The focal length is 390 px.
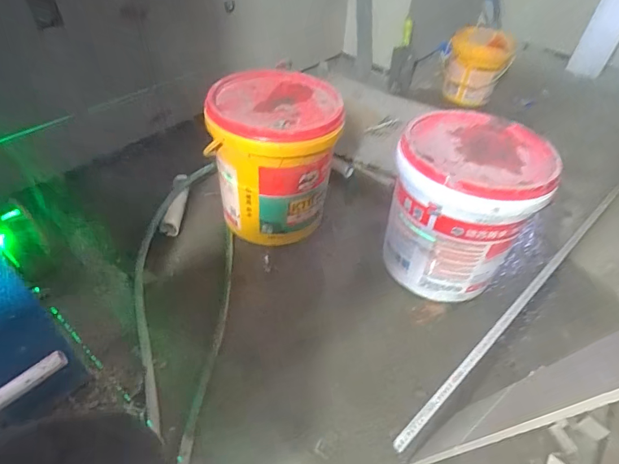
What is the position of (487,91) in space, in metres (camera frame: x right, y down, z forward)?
(0.749, -0.590, 1.661)

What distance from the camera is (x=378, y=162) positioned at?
1.343 metres

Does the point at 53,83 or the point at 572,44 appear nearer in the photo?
the point at 53,83

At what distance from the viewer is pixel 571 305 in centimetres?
94.3

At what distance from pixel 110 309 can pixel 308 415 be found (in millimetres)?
485

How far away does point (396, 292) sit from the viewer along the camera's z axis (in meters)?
0.973

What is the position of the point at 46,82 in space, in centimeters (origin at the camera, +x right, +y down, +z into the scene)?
(-75.3, -42.7, 112.9)

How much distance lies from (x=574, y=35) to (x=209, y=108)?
2061mm

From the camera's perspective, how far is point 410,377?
81.3 cm

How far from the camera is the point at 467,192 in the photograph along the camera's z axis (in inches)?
28.40

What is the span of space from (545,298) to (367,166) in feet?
2.012

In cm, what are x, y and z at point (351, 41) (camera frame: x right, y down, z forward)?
(22.4, -101.7, 210.6)

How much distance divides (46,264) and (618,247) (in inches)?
57.50

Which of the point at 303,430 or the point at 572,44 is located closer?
the point at 303,430

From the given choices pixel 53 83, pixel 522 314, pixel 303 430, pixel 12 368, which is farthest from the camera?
pixel 53 83

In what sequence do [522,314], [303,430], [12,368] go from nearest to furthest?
1. [12,368]
2. [303,430]
3. [522,314]

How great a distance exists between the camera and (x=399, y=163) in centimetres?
80.6

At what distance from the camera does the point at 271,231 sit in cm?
102.3

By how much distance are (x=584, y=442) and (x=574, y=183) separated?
0.841m

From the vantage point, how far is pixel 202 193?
113.0cm

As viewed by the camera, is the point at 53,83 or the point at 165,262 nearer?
the point at 165,262

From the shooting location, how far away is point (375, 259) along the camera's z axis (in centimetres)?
102.5

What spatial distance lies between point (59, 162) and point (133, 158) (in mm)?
279
